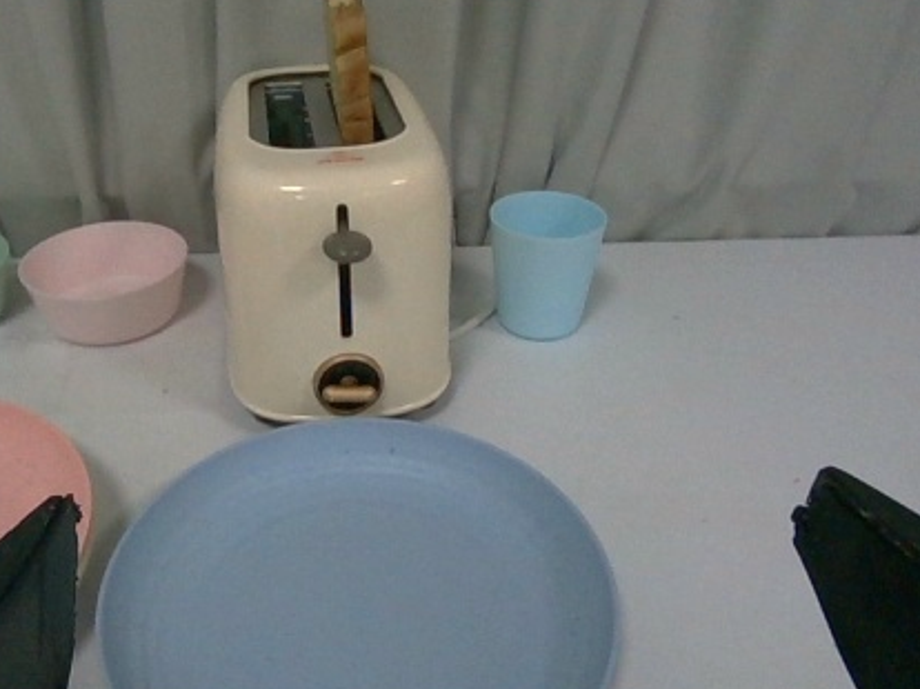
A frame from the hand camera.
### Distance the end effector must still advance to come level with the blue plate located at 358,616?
201 mm.

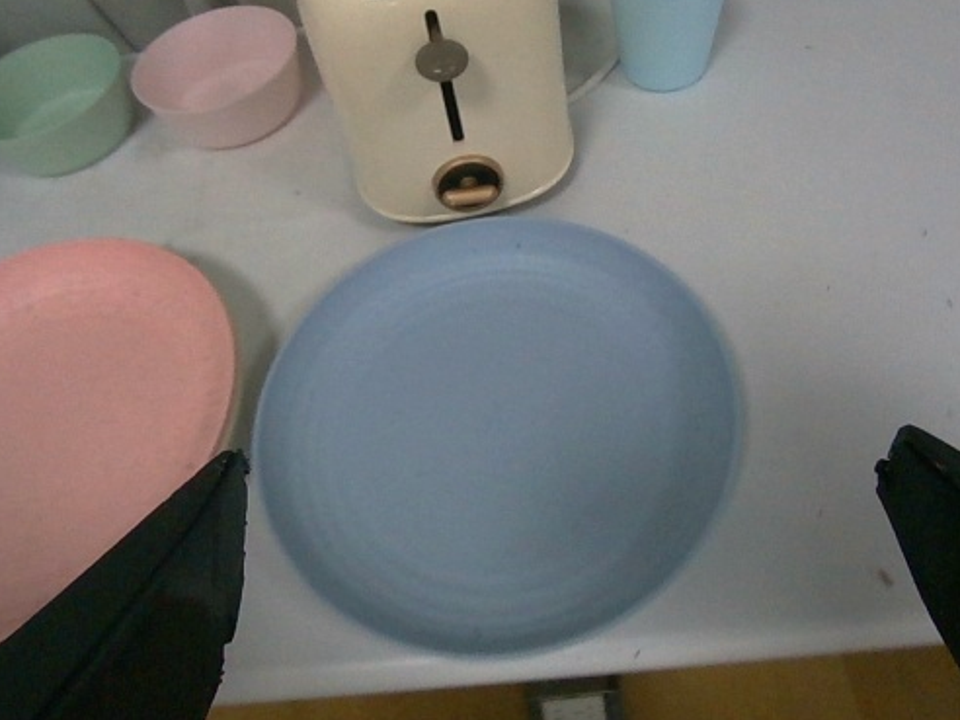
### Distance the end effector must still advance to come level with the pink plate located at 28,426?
244 mm.

